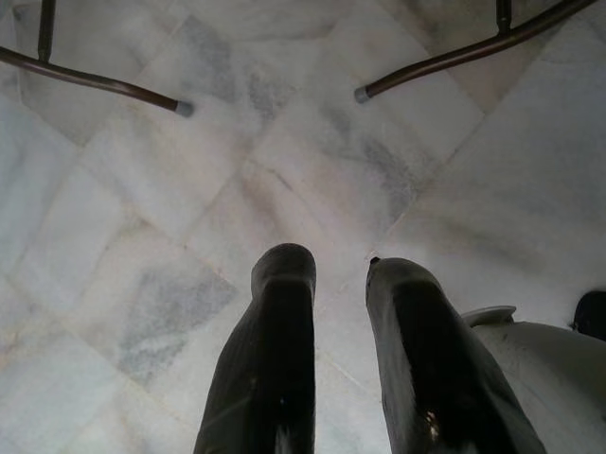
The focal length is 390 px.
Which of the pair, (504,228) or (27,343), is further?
(27,343)

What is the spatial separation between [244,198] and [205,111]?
0.591 ft

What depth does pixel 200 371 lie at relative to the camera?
0.684m

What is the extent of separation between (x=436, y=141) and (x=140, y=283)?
581mm

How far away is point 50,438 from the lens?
720mm

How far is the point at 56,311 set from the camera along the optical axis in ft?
2.395

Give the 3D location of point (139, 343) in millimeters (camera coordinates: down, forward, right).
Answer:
(213, 701, -303)

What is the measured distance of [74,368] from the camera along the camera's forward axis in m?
0.720

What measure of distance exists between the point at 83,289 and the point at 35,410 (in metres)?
0.245

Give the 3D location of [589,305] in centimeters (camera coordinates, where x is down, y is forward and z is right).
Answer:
(12.2, 60.1, 44.0)

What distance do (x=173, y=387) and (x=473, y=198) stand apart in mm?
615

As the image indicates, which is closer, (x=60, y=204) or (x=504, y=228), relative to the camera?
(x=504, y=228)

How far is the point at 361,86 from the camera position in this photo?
26.78 inches

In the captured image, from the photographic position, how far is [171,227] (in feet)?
2.306

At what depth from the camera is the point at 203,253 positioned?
2.271 ft

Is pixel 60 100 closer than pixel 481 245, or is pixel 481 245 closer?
pixel 481 245

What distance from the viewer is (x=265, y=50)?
0.704 m

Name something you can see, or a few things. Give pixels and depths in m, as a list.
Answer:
- tiled floor (142, 169): 0.718 m
